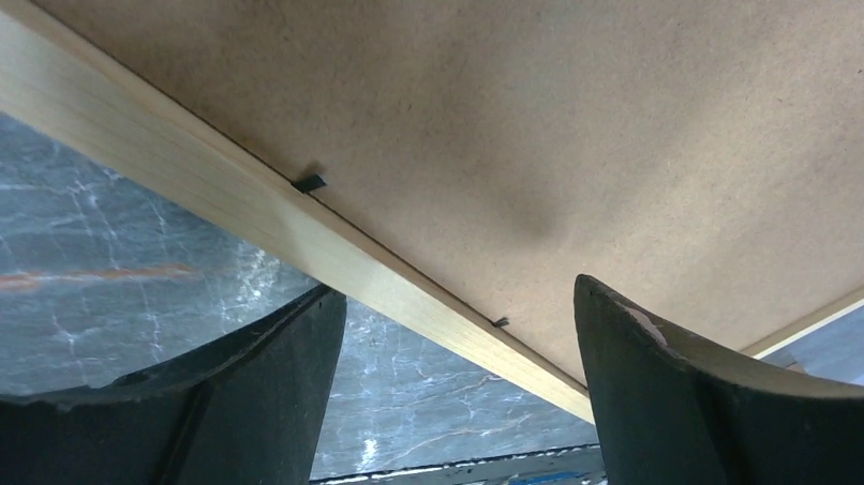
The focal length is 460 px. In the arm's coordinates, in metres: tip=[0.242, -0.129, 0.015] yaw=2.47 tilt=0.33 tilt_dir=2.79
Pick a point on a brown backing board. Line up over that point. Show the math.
Brown backing board: at (632, 129)
Spot straight below the gripper: (448, 268)
Error right in the image ≈ 0.058 m
Error up in the image ≈ 0.043 m
Image right, in the arm's axes = (cos(yaw), sin(yaw)) = (cos(2.47), sin(2.47)) = (-0.783, 0.622)
Image up, in the arm's axes = (-sin(yaw), cos(yaw)) = (-0.622, -0.783)
Move = error right · image right + error up · image up = 0.058 · (-0.783, 0.622) + 0.043 · (-0.622, -0.783) = (-0.072, 0.002) m
New position = tip + move = (0.242, -0.129) + (-0.072, 0.002) = (0.170, -0.127) m
Distance to move = √((-0.072)² + 0.002²) = 0.072 m
Lined up to begin with (within 0.02 m)? 0.072 ≥ 0.02, so no
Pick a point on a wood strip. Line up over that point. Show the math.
Wood strip: at (71, 93)
Spot straight below the gripper: (448, 268)
Error right in the image ≈ -0.068 m
Error up in the image ≈ 0.080 m
Image right, in the arm's axes = (cos(yaw), sin(yaw)) = (cos(2.47), sin(2.47)) = (-0.783, 0.622)
Image up, in the arm's axes = (-sin(yaw), cos(yaw)) = (-0.622, -0.783)
Move = error right · image right + error up · image up = -0.068 · (-0.783, 0.622) + 0.080 · (-0.622, -0.783) = (0.003, -0.105) m
New position = tip + move = (0.242, -0.129) + (0.003, -0.105) = (0.245, -0.234) m
Distance to move = √(0.003² + (-0.105)²) = 0.105 m
Lined up to begin with (within 0.02 m)? 0.105 ≥ 0.02, so no
